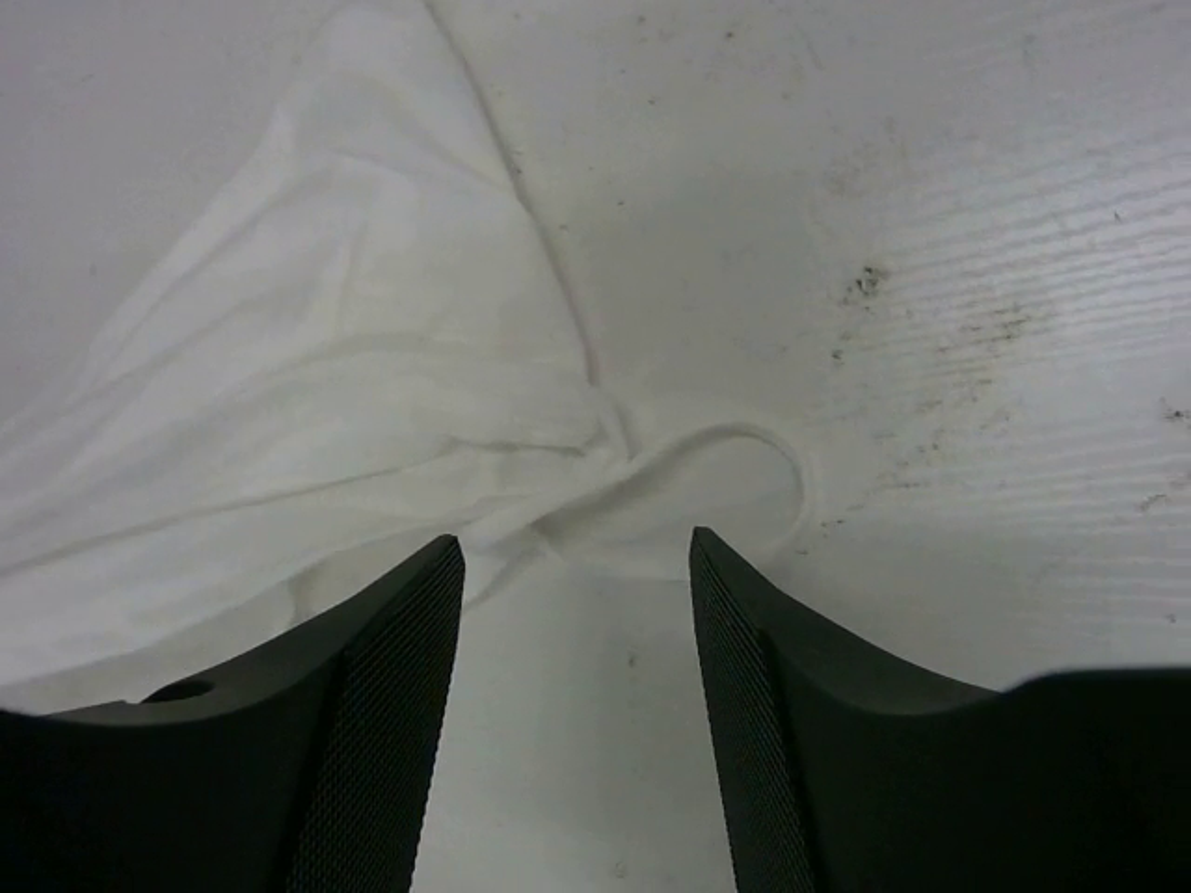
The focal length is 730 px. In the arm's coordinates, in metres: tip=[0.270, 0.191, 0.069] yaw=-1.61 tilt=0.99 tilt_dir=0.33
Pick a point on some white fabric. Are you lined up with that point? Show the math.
White fabric: pixel (345, 371)
Spot straight below the gripper: (679, 527)
Offset right in the picture ≈ -0.122 m
Offset up in the picture ≈ 0.051 m
Picture right, in the arm's axes = (cos(yaw), sin(yaw)) = (cos(-1.61), sin(-1.61)) = (-0.039, -0.999)
Picture up, in the arm's axes = (-sin(yaw), cos(yaw)) = (0.999, -0.039)
Move = offset right × picture right + offset up × picture up = -0.122 × (-0.039, -0.999) + 0.051 × (0.999, -0.039) = (0.056, 0.120) m
Target = tip + move = (0.270, 0.191) + (0.056, 0.120) = (0.326, 0.311) m
Length of the move = √(0.056² + 0.120²) = 0.132 m
Lined up (within 0.02 m)? 0.132 ≥ 0.02, so no
